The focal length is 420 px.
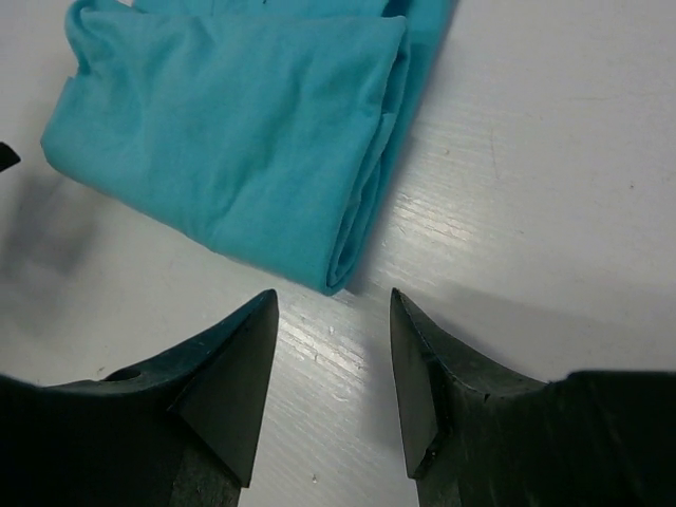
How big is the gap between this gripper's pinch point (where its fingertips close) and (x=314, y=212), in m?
0.038

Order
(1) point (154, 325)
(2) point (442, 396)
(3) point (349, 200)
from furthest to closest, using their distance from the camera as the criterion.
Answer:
(1) point (154, 325), (3) point (349, 200), (2) point (442, 396)

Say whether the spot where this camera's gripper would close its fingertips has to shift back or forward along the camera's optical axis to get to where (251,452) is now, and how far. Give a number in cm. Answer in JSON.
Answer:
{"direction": "back", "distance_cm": 3.5}

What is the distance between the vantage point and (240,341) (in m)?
0.101

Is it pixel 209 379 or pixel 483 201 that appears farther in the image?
pixel 483 201

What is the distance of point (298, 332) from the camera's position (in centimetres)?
18.9

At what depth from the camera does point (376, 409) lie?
169 mm

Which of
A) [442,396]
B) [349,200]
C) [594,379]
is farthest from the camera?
[349,200]

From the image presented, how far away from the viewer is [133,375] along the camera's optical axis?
0.076 m

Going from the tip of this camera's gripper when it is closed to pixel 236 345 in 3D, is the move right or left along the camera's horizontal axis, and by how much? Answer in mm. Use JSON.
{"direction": "left", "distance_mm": 21}

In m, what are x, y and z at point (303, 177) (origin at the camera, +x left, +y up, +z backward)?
(0.018, 0.030, -0.170)

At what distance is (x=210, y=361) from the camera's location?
0.085 meters

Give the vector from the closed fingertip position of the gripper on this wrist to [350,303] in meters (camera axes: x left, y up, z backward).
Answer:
(-0.007, -0.004, -0.032)

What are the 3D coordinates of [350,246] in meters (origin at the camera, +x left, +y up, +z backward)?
(-0.001, 0.002, -0.174)

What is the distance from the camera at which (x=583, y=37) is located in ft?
0.517

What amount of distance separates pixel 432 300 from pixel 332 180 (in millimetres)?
62

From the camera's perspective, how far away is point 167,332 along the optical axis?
0.727 feet

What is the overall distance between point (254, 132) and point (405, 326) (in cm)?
11.3

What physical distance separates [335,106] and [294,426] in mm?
138

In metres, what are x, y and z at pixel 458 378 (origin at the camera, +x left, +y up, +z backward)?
(-0.020, -0.023, -0.075)

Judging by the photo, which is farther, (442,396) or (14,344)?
(14,344)

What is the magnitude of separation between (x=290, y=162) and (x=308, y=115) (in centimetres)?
2.0

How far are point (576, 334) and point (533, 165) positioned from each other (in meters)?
0.064

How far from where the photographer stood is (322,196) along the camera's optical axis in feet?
0.538

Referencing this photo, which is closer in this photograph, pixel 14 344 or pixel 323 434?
pixel 323 434

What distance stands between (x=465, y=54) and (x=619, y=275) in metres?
0.108

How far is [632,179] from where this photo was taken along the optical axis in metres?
0.144
